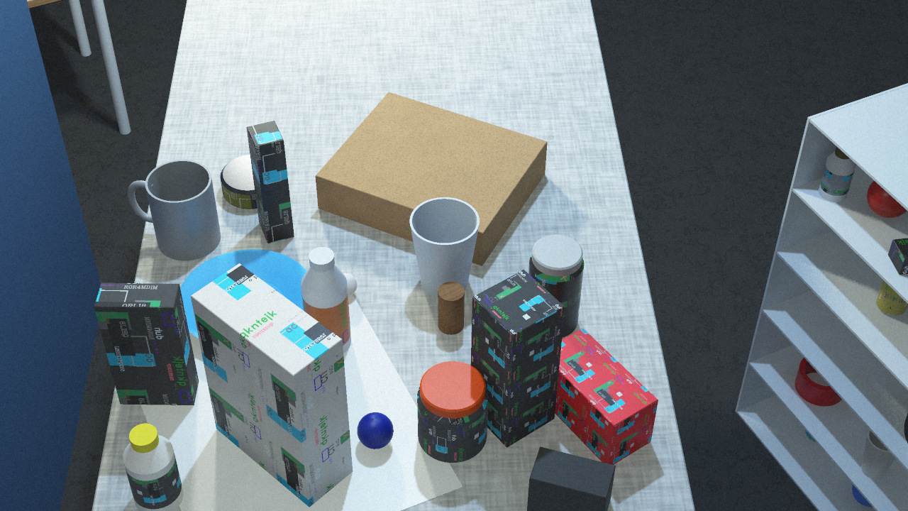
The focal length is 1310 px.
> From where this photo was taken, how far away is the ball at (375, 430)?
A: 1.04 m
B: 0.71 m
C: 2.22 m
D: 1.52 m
D
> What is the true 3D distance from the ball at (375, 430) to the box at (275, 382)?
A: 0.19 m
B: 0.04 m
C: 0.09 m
A
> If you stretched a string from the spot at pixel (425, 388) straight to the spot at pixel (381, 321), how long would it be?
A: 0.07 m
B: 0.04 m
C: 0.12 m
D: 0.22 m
D
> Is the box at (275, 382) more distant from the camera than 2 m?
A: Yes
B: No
B
